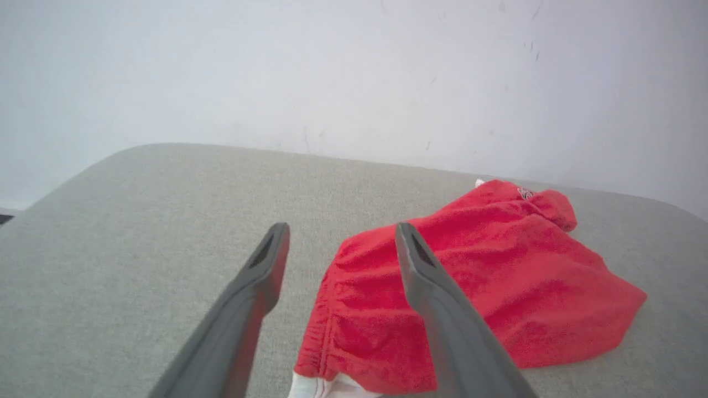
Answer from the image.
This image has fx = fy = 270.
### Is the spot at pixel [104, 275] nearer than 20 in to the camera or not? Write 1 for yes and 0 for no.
1

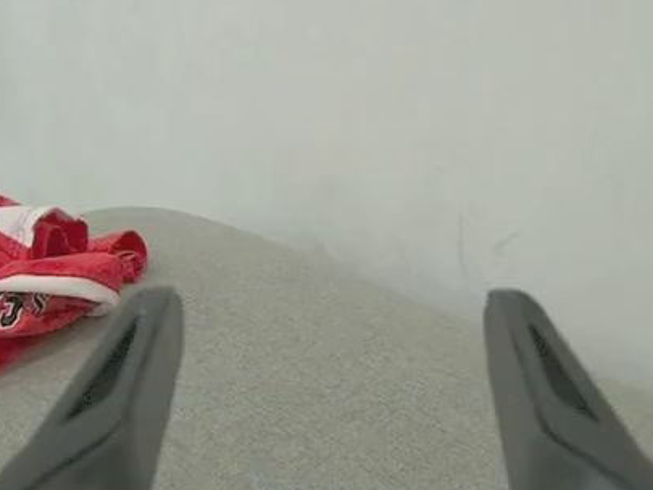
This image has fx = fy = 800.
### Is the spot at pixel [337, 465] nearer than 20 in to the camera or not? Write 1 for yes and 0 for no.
1

